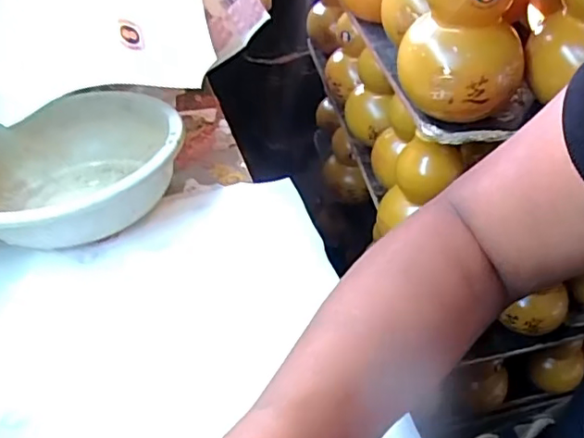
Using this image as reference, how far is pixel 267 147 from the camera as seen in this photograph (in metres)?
1.41

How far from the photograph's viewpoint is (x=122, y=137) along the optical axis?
60.4cm

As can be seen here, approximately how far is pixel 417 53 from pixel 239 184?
0.690ft

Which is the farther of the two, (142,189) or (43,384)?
(142,189)

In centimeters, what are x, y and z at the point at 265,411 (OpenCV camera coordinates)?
(-0.9, 7.5, 22.6)

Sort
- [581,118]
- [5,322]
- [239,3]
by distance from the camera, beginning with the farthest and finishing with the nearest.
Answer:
[239,3]
[5,322]
[581,118]

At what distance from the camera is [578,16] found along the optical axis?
0.42 metres

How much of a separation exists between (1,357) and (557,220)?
0.39 m

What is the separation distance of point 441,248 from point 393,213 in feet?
1.00

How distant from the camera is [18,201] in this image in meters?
0.57

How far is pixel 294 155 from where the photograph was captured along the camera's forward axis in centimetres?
143.4

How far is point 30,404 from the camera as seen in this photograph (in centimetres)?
40.9

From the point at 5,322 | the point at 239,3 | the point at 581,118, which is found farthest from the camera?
the point at 239,3

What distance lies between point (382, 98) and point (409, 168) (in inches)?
7.91

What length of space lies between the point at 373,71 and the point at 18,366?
47.8 centimetres

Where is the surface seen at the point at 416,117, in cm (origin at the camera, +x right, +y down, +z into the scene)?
(11.0, -8.8, 48.8)

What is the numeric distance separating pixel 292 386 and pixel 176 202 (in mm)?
346

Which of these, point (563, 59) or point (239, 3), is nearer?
point (563, 59)

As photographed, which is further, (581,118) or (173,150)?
(173,150)

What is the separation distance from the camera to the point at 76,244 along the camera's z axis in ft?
1.68

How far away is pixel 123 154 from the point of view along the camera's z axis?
1.986 ft

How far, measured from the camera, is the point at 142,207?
20.00 inches

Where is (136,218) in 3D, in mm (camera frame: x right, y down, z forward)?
(-126, 0, 515)
